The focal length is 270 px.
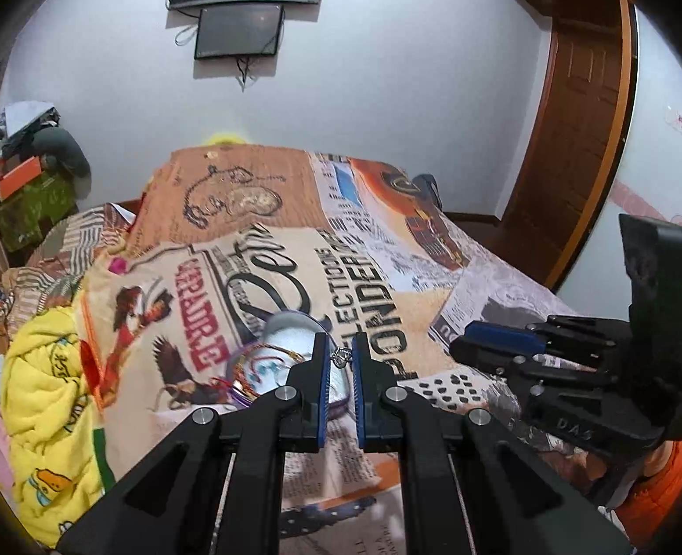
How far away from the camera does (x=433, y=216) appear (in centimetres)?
67.4

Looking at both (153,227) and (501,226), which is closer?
(153,227)

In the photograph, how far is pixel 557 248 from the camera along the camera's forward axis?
4.737ft

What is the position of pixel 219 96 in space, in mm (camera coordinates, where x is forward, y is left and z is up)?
(1008, 600, 881)

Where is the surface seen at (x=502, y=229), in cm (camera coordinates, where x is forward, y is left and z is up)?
(197.6, -136.9, 40.5)

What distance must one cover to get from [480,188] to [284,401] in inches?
86.65

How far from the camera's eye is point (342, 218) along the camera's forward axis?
574 millimetres

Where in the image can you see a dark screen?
(238, 32)

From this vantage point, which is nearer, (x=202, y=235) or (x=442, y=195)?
(x=202, y=235)

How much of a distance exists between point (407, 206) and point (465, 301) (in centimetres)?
40.1

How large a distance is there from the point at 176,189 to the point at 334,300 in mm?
455

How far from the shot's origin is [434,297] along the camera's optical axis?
1.089 feet

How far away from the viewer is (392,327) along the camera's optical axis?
28.9 cm

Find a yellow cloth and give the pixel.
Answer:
[48,394]

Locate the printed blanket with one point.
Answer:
[377,263]

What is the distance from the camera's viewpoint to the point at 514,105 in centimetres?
139.7

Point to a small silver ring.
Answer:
[341, 357]

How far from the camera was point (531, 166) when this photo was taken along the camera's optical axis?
5.149 feet

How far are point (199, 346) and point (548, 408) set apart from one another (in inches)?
10.52

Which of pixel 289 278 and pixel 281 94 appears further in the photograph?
pixel 281 94

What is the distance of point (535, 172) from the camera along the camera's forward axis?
1.546 m

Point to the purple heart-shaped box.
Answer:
(271, 364)
